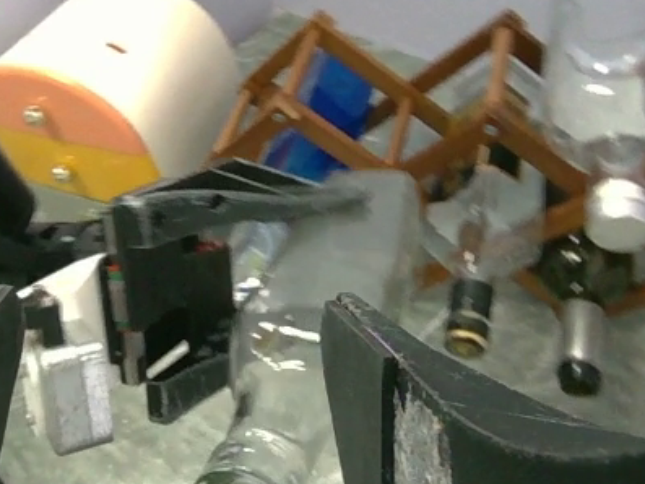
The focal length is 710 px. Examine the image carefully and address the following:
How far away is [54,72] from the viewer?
0.594 m

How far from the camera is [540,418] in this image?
0.282 ft

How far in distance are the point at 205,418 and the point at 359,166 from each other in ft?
0.871

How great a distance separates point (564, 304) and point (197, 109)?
365 mm

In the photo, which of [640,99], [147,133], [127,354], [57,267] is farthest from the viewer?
[147,133]

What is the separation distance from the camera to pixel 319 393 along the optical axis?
0.241 meters

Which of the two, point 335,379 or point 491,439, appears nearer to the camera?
point 491,439

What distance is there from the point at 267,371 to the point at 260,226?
107mm

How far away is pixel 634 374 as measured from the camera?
2.072 ft

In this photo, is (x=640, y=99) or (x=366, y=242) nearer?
(x=366, y=242)

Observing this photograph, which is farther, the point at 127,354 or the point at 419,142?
the point at 419,142

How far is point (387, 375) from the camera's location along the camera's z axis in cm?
10.1

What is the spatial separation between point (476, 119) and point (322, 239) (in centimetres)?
23.5

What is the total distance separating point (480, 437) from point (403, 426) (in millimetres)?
20

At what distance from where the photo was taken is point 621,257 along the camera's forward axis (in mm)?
589

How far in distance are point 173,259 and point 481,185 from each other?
11.30 inches

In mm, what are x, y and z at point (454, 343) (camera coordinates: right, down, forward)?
(85, 67, 494)

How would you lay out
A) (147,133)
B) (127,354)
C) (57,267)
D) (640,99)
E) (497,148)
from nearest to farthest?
(127,354)
(57,267)
(640,99)
(497,148)
(147,133)

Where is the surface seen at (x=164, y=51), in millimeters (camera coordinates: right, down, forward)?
(-149, -181, 648)

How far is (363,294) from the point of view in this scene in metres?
0.298

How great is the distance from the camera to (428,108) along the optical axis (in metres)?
0.651

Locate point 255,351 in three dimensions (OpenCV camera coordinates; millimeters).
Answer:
(-24, 39, 252)

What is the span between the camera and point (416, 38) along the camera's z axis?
3.099 feet
